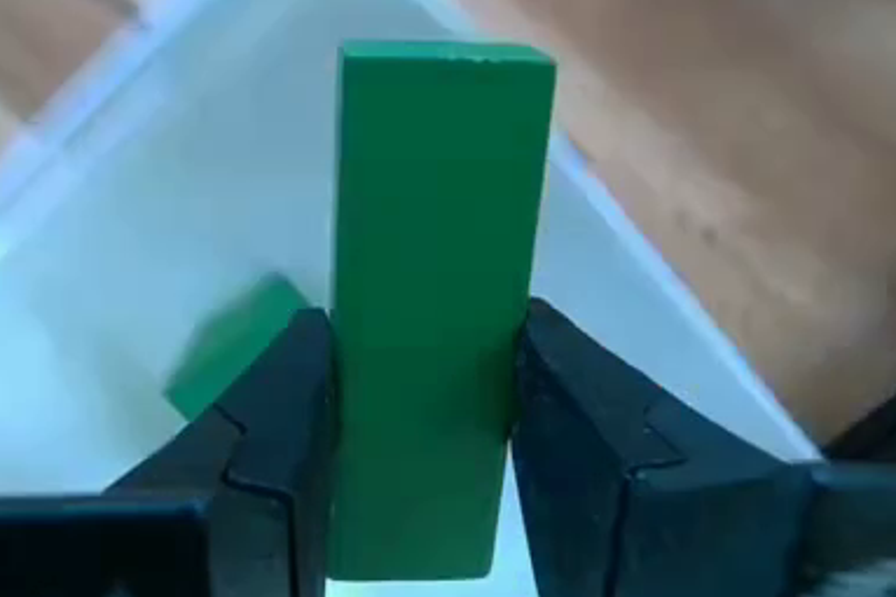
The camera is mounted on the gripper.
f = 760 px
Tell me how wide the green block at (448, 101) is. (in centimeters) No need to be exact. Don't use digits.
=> Two centimetres
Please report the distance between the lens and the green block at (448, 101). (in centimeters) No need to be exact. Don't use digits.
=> Eight centimetres
